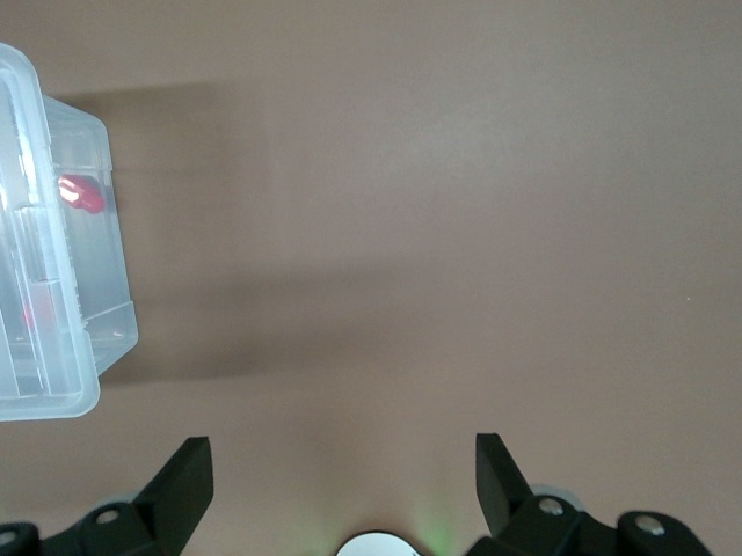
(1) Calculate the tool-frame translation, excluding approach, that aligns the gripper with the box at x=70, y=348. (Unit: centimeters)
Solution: 31.4 centimeters to the left, 5.0 centimeters down
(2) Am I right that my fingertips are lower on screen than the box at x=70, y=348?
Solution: yes
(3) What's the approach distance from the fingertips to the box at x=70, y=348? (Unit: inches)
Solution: 12.4 inches
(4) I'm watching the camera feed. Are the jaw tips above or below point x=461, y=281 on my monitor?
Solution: below
